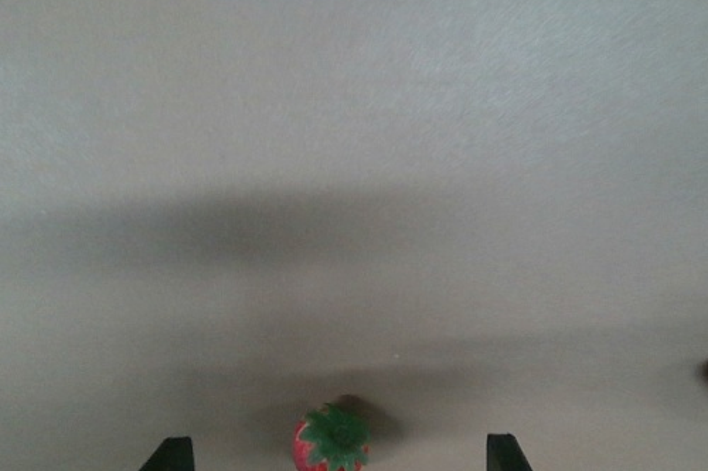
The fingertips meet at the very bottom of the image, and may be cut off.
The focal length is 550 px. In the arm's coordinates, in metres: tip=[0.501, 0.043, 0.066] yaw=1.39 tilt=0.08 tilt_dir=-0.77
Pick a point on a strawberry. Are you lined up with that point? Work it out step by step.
Strawberry: pixel (332, 437)
Going straight down, the gripper lands at: (357, 361)
Error right in the picture ≈ -0.010 m
Error up in the picture ≈ -0.026 m
Picture right, in the arm's axes = (cos(yaw), sin(yaw)) = (cos(1.39), sin(1.39)) = (0.180, 0.984)
Picture up, in the arm's axes = (-sin(yaw), cos(yaw)) = (-0.984, 0.180)
Move = error right · picture right + error up · picture up = -0.010 · (0.180, 0.984) + (-0.026) · (-0.984, 0.180) = (0.024, -0.015) m
Goal = tip + move = (0.501, 0.043) + (0.024, -0.015) = (0.525, 0.028) m
Length of the move = √(0.024² + (-0.015)²) = 0.028 m
Lined up (within 0.02 m)? 0.028 ≥ 0.02, so no
